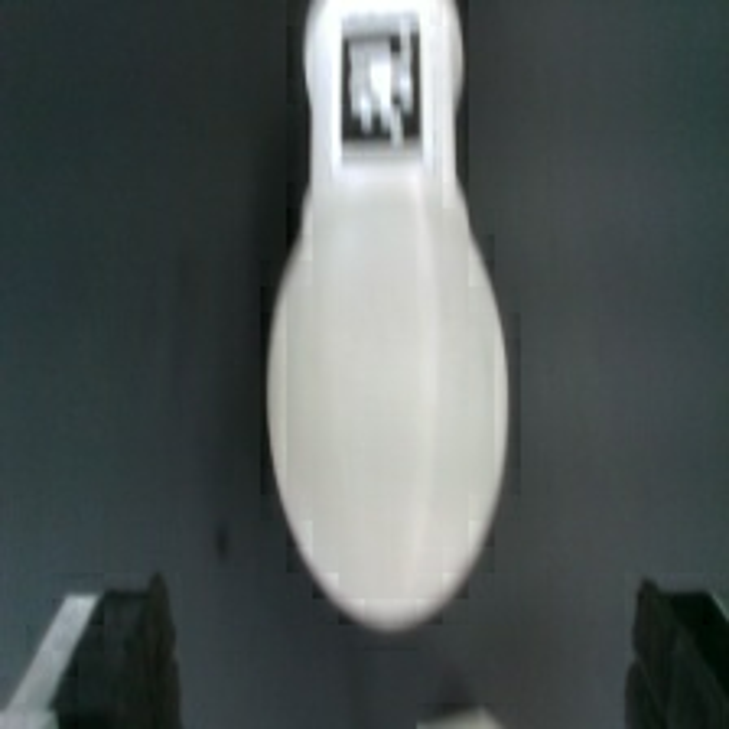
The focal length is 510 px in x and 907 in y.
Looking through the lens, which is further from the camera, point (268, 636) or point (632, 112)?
point (632, 112)

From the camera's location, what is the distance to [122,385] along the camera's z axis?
15.1 cm

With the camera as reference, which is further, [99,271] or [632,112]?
[632,112]

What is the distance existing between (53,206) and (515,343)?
0.471ft

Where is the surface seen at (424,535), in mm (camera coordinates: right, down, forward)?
(12, 21, 108)

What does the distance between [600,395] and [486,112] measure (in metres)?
0.064

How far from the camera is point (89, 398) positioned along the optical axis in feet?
0.491

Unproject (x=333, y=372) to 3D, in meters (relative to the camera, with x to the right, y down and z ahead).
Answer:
(-0.008, 0.002, 0.110)

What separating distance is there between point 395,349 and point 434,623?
6.4 centimetres

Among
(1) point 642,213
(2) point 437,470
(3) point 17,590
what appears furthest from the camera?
(1) point 642,213

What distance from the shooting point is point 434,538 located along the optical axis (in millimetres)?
108

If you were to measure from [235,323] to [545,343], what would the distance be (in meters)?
0.098

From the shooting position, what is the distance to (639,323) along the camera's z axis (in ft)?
0.557

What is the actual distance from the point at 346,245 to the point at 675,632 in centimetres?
7.2

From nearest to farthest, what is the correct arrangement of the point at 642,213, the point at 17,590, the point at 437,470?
the point at 437,470, the point at 17,590, the point at 642,213

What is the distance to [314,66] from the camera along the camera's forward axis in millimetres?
134

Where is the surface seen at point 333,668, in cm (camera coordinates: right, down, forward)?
(-1.0, 5.0, 14.8)

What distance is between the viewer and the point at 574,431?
164 millimetres

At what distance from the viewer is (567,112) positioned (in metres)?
0.175

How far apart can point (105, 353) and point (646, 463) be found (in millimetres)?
168

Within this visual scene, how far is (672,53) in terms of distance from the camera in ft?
0.596

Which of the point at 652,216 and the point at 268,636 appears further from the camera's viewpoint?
the point at 652,216

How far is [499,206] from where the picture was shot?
169mm
